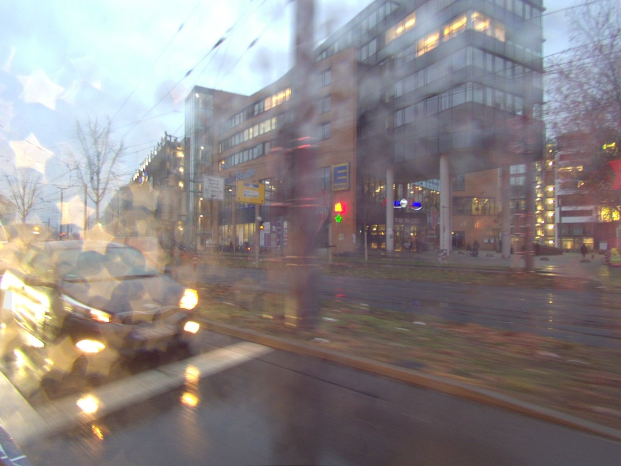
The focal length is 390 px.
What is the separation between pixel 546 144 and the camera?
29084 millimetres

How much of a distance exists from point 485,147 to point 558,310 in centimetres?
2931

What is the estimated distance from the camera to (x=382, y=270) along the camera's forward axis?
70.3 feet

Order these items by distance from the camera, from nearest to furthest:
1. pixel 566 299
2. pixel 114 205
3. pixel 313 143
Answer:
pixel 313 143 < pixel 566 299 < pixel 114 205

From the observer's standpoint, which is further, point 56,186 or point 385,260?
point 385,260

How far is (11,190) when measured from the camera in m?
21.1

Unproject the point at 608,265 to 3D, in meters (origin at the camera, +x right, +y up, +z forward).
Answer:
(22.32, -2.34, 30.12)

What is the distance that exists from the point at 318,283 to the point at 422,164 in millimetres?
39332

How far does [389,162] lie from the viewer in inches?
1697

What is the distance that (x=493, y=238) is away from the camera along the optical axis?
71.2 metres

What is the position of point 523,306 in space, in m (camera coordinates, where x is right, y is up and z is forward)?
(5.19, -1.76, 9.71)

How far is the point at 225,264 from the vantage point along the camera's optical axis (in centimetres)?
2696

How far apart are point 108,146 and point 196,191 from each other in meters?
21.4

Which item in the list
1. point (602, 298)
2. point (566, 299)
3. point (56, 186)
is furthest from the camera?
point (56, 186)

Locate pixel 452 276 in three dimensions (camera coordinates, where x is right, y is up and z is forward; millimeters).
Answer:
(6620, -1964, 18398)

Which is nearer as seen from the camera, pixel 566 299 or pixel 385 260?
pixel 566 299

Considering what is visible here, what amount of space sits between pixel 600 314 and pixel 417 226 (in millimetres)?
42967

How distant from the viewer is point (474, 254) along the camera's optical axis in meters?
43.8

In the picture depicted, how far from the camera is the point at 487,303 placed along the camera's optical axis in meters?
10.3

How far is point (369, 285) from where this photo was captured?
14.4 m

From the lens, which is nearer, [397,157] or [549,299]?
[549,299]

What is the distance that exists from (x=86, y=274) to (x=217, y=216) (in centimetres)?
2459

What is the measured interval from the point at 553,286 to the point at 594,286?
1.47 meters
